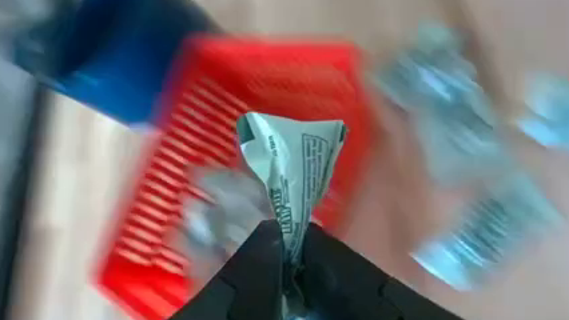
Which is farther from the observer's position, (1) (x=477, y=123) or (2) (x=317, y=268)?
(1) (x=477, y=123)

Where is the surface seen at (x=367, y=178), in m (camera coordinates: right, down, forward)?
(0.042, 0.009, 0.225)

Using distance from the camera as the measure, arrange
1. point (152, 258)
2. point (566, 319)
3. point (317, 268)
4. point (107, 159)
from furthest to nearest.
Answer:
point (107, 159) → point (152, 258) → point (566, 319) → point (317, 268)

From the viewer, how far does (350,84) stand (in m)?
0.197

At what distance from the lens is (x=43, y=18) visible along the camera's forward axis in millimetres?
477

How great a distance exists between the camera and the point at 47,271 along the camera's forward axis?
347mm

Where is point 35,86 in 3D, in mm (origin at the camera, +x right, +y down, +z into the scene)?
(-273, -81, 453)

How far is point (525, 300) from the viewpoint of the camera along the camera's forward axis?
17.1 centimetres

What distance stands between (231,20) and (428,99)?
0.179 metres

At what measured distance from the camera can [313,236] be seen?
0.096 m

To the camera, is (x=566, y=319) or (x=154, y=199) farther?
(x=154, y=199)

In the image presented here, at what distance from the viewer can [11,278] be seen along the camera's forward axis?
0.365 m

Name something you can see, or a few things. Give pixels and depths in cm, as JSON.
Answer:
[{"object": "basket", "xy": [222, 136], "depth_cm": 26.8}]

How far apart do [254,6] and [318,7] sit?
0.059 m

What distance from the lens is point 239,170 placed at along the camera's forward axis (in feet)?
0.893

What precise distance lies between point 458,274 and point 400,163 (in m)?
0.059

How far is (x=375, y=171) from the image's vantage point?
22.4 centimetres

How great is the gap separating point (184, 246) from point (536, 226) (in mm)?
172
